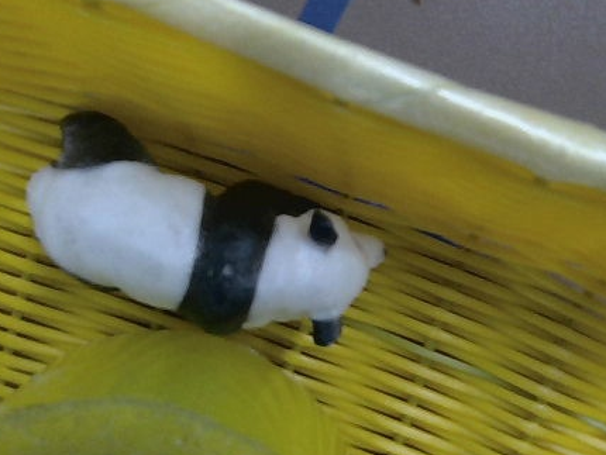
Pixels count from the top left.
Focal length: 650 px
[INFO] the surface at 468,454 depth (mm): 180
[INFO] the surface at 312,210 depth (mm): 154
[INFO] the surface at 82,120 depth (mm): 162
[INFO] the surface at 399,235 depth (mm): 176
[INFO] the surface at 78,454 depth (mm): 128
